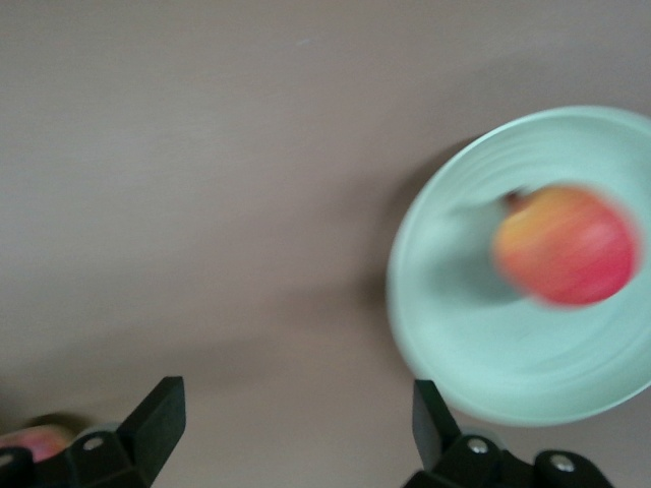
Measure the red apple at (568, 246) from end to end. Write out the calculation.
True size ≈ 7.0 cm
Edges: (539, 299), (598, 195)
Size in pixels = sqrt((598 - 539)^2 + (299 - 195)^2) = 120 px
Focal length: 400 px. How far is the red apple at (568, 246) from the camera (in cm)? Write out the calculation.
Depth = focal length * true size / size in pixels = 400 * 7.0 / 120 = 23.3 cm
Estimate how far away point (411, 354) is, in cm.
29.0
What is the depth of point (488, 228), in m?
0.280
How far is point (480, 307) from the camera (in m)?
0.292
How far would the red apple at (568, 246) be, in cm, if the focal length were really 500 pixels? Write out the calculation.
Depth = focal length * true size / size in pixels = 500 * 7.0 / 120 = 29.2 cm
